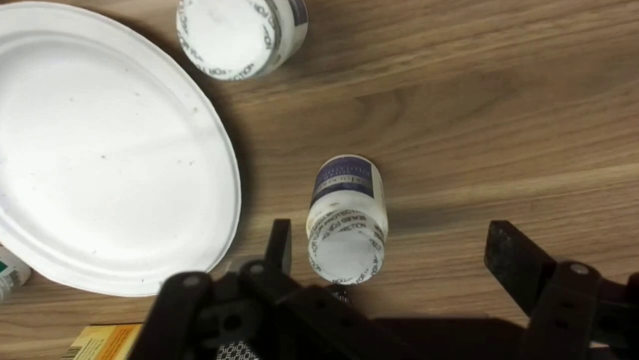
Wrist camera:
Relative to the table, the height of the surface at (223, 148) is 2.0 cm.
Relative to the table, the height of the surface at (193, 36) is 8.4 cm.
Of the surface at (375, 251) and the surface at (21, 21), the surface at (375, 251) is higher.
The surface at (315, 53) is 0.0 cm above the table.
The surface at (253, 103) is 0.0 cm above the table.
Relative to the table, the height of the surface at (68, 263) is 2.1 cm.
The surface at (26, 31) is 2.0 cm above the table.
